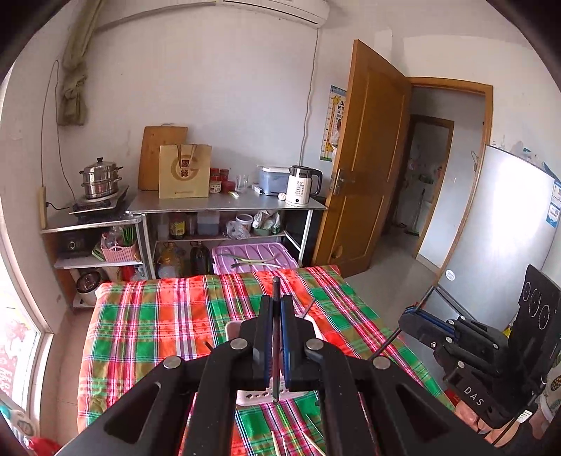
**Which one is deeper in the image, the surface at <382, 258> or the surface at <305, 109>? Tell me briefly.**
The surface at <382, 258>, it's more distant.

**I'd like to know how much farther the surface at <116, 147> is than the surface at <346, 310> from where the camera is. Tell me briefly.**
0.47m behind.

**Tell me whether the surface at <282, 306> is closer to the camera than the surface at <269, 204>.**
yes

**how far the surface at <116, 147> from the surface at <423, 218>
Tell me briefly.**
It comes to 4.42m.

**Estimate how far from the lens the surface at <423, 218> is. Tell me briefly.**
Somewhere near 3.33m.

